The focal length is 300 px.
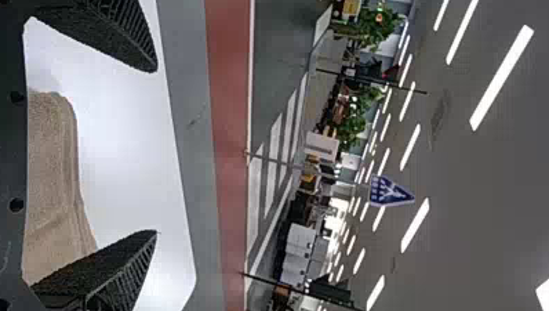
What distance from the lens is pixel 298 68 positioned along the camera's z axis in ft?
18.46

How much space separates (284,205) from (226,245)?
4197 mm

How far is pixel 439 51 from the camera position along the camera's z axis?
6.61m

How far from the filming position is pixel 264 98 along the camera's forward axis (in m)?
4.08

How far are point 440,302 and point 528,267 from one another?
1.70m

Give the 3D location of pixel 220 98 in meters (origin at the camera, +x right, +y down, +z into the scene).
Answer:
(-0.510, -0.532, 2.803)

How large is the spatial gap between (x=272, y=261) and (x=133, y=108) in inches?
344.64

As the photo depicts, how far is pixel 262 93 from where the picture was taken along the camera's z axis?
3.98 metres

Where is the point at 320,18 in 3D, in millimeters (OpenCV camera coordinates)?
(1022, -3018, 6517)

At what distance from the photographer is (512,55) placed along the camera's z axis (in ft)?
10.76

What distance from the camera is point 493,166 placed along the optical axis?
3192mm

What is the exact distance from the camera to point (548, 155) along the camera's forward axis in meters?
2.39

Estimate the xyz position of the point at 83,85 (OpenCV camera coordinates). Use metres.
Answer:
(-0.226, -0.083, 0.351)

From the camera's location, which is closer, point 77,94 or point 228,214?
point 77,94

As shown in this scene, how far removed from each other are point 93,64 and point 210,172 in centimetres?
260.7

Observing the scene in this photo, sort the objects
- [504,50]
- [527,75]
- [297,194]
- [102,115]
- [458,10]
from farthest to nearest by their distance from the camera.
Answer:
[297,194] > [458,10] > [504,50] > [527,75] > [102,115]

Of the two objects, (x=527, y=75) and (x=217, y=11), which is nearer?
(x=217, y=11)

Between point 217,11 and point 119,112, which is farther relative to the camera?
point 217,11

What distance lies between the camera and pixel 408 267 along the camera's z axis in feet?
16.93

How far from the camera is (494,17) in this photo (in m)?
4.10

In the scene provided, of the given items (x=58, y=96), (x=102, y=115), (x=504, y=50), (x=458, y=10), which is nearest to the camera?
(x=58, y=96)

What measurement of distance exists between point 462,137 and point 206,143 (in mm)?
3636

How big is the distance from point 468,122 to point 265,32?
3073mm
